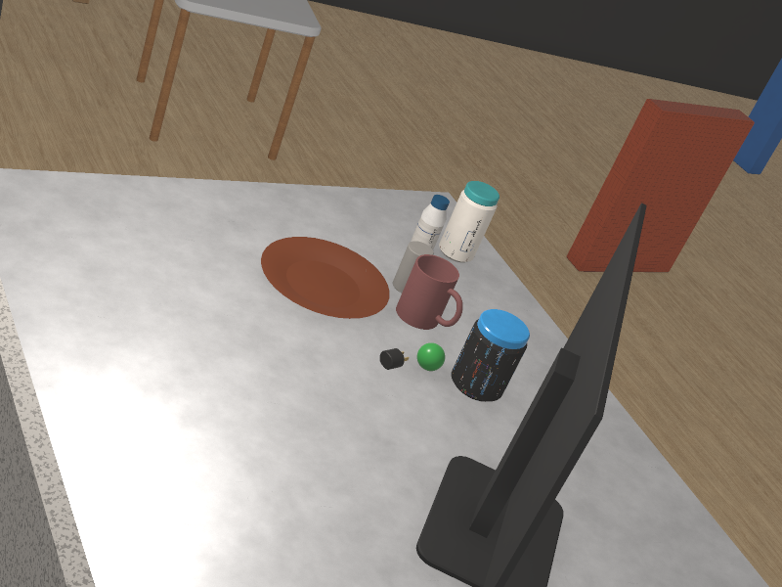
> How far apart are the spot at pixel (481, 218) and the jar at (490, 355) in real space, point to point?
Around 0.38 meters, point to point.
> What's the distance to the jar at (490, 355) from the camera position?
Somewhere near 1.62 meters.
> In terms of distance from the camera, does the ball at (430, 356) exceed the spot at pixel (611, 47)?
no
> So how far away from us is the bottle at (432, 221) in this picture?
I'd say 1.92 meters.
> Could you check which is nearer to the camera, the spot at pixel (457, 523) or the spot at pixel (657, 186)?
The spot at pixel (457, 523) is in front.
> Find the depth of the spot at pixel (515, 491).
It's roughly 1.36 meters from the lens.
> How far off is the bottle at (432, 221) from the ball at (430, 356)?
0.34 meters or so.
